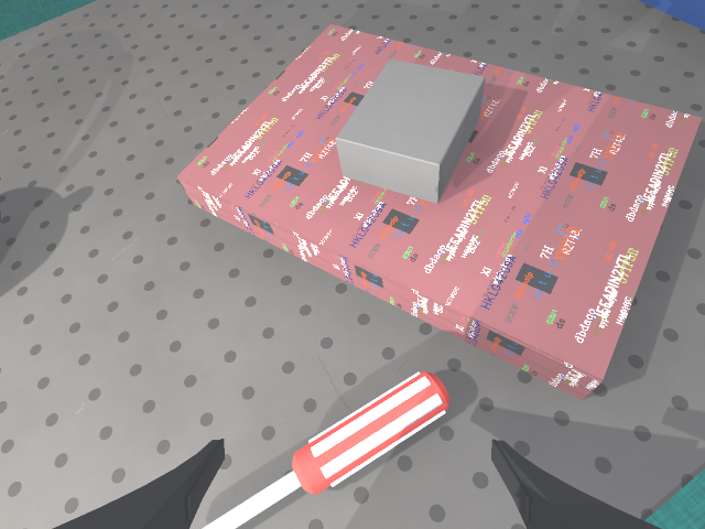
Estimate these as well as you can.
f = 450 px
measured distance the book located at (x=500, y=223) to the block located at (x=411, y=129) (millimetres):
64
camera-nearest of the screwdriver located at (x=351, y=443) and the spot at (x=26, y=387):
screwdriver located at (x=351, y=443)
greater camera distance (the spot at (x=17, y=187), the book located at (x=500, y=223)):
spot at (x=17, y=187)
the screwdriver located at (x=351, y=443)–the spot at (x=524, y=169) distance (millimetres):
163
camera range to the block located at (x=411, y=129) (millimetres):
224
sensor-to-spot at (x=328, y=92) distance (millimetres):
292
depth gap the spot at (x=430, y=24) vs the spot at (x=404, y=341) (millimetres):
136
